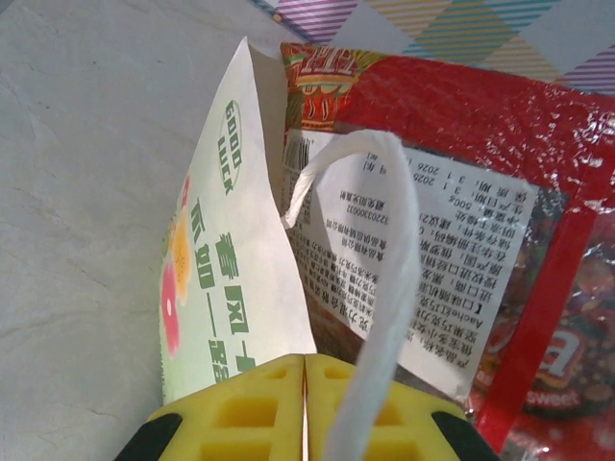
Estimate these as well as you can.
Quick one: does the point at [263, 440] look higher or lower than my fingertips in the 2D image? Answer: The point at [263, 440] is lower in the 2D image.
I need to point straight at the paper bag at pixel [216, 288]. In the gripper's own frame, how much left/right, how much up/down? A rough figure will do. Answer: It's 4 cm left and 3 cm down in the gripper's frame.
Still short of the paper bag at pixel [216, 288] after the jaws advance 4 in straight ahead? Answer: no
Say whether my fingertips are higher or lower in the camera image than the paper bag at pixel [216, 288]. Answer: The fingertips are lower in the camera image.
